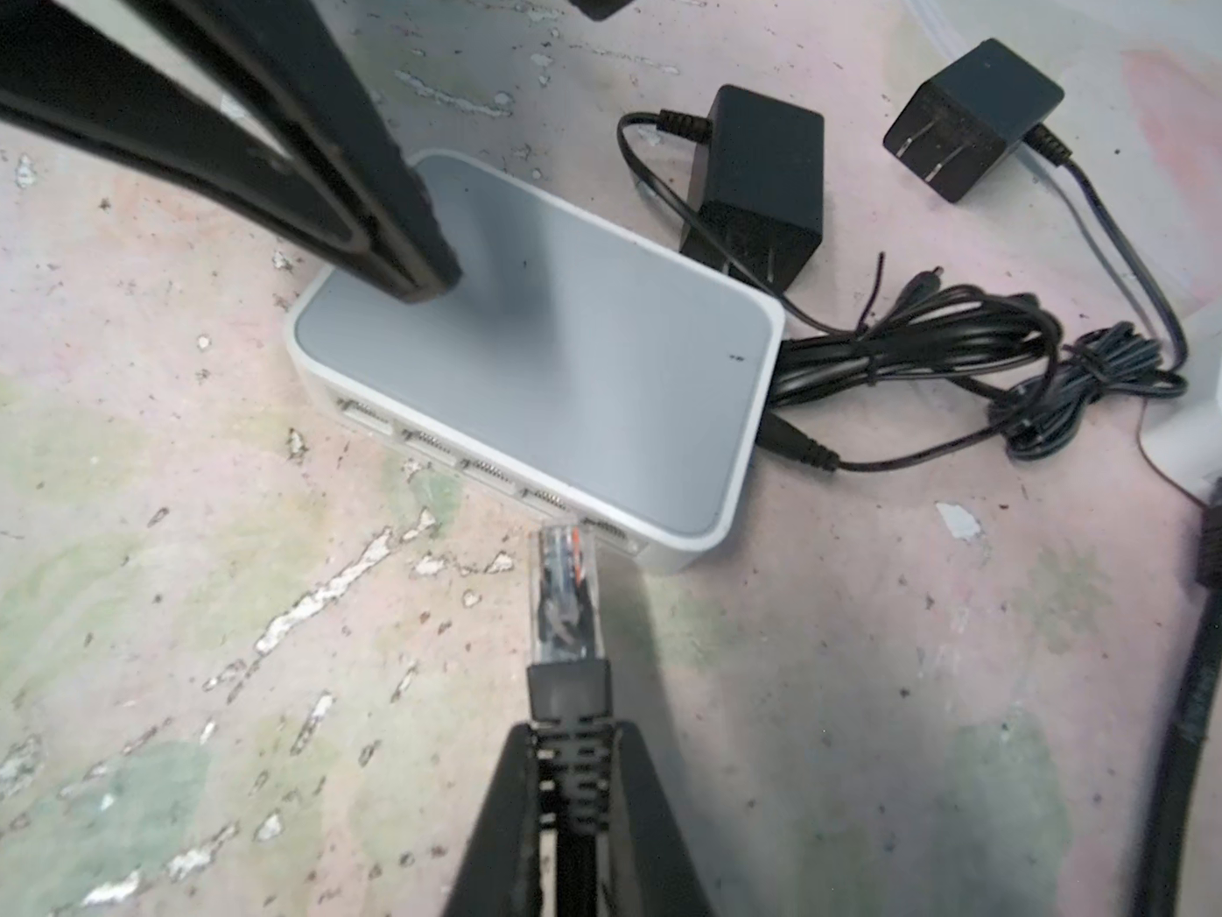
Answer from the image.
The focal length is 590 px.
The plug at x=969, y=116 measures 35mm across.
